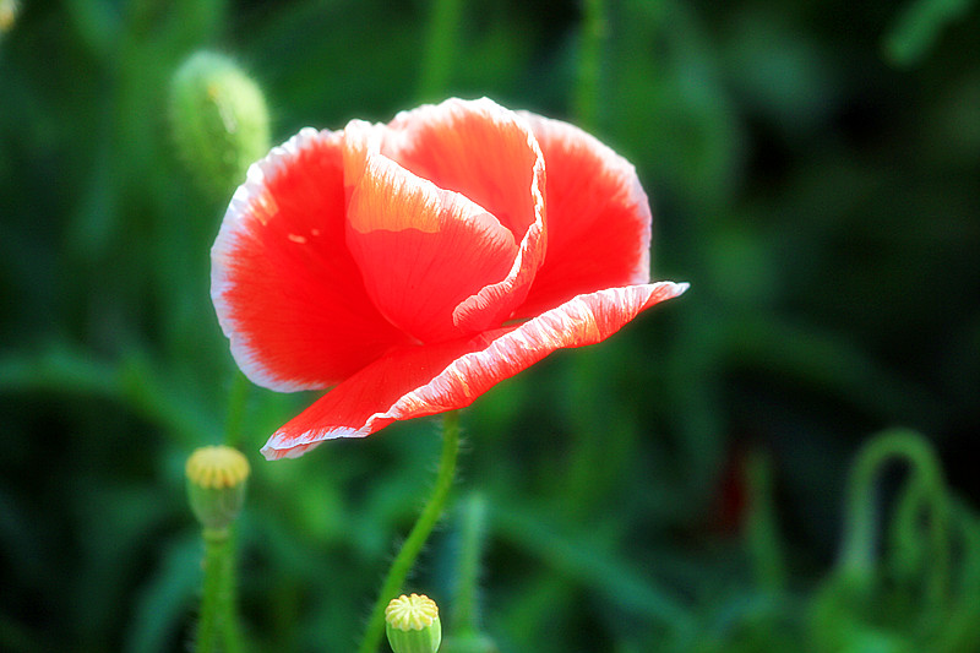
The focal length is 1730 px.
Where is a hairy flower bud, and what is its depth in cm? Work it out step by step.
Position in the image: (217, 120)
Endpoints: (206, 52), (228, 192)
Span in pixels = sqrt((228 - 206)^2 + (192 - 52)^2) = 142 px
Actual span: about 2.6 cm
Distance = focal length * actual span / span in pixels = 1730 * 2.6 / 142 = 31.7 cm
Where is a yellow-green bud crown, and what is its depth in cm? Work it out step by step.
Position in the image: (217, 485)
Endpoints: (214, 529), (218, 446)
Span in pixels = sqrt((218 - 214)^2 + (529 - 446)^2) = 83 px
Actual span: about 1.3 cm
Distance = focal length * actual span / span in pixels = 1730 * 1.3 / 83 = 27.1 cm
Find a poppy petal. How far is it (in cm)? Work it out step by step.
Position in the image: (457, 370)
Endpoints: (262, 451), (685, 286)
Span in pixels = sqrt((685 - 262)^2 + (451 - 286)^2) = 454 px
Actual span: about 6.3 cm
Distance = focal length * actual span / span in pixels = 1730 * 6.3 / 454 = 24.0 cm
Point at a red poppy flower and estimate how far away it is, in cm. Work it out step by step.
Position in the image: (424, 261)
Endpoints: (218, 316), (648, 206)
Span in pixels = sqrt((648 - 218)^2 + (316 - 206)^2) = 444 px
Actual span: about 6.6 cm
Distance = focal length * actual span / span in pixels = 1730 * 6.6 / 444 = 25.7 cm
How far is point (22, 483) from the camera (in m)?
0.421
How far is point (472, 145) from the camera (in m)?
0.267
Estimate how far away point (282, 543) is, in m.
0.386
